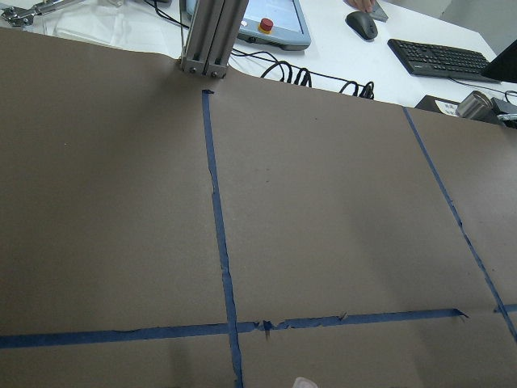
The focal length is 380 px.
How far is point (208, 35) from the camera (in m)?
0.51
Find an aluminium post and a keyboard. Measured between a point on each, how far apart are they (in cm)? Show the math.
Aluminium post: pixel (212, 36), depth ≈ 51.4 cm
Keyboard: pixel (439, 58), depth ≈ 113.0 cm
Offset across the image ≈ 63.9 cm
Depth offset = 113.0 - 51.4 = 61.6 cm
Distance = sqrt(offset across the image^2 + depth offset^2) = sqrt(63.9^2 + 61.6^2) = 88.8 cm
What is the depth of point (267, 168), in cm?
50.9
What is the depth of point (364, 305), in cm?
44.1
